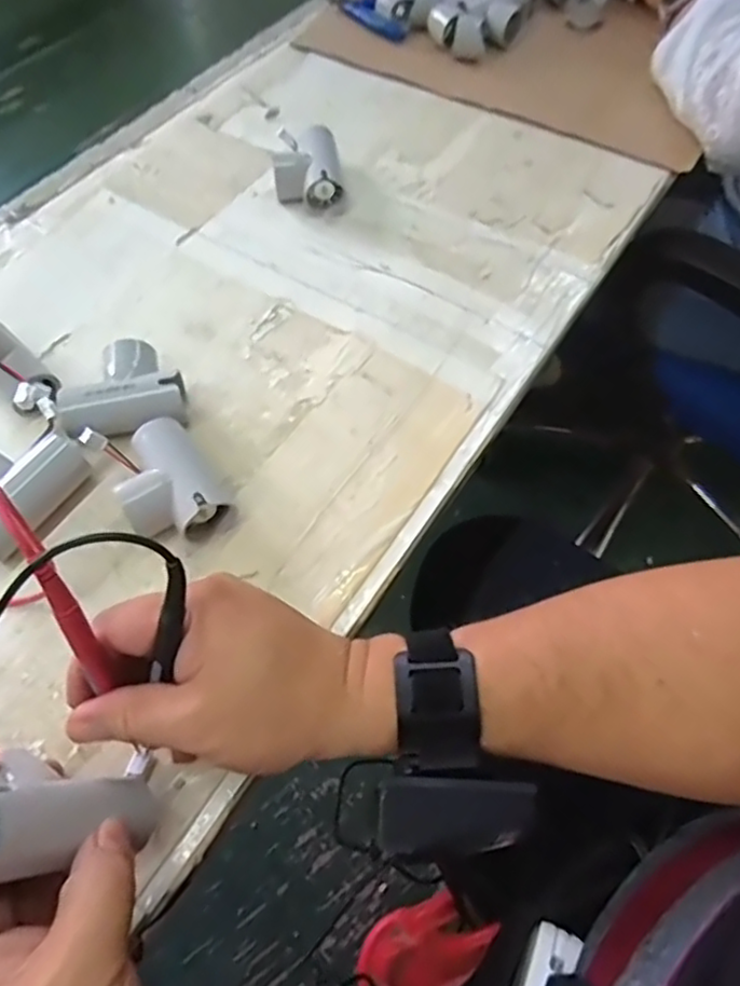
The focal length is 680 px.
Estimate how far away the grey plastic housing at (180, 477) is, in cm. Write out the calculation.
Endpoints: (139, 426), (208, 524)
Physical size ≈ 7.0 cm
Size in the image = √((208 - 139)² + (524 - 426)²) = 120 px
Distance from the camera = focal length · physical size / size in the image = 680 · 7.0 / 120 = 39.7 cm
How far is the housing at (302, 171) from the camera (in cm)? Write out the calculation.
Endpoints: (315, 125), (314, 207)
Physical size ≈ 6.6 cm
Size in the image = √((315 - 314)² + (207 - 125)²) = 82 px
Distance from the camera = focal length · physical size / size in the image = 680 · 6.6 / 82 = 54.7 cm
